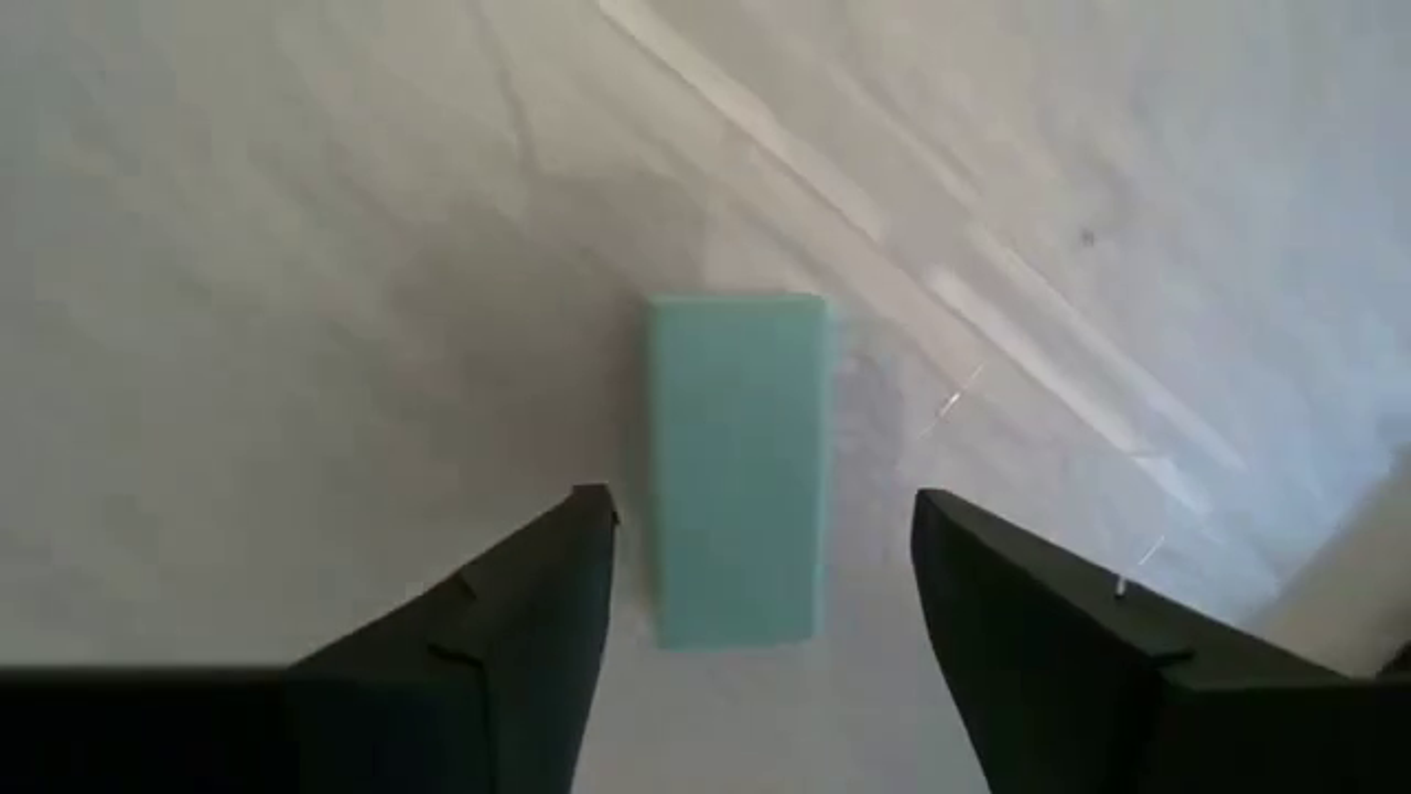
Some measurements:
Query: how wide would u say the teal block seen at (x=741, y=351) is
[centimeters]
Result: roughly 3.2 centimeters
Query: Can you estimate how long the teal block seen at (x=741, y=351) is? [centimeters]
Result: roughly 6.6 centimeters
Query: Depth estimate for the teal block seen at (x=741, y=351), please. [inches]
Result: roughly 4.9 inches
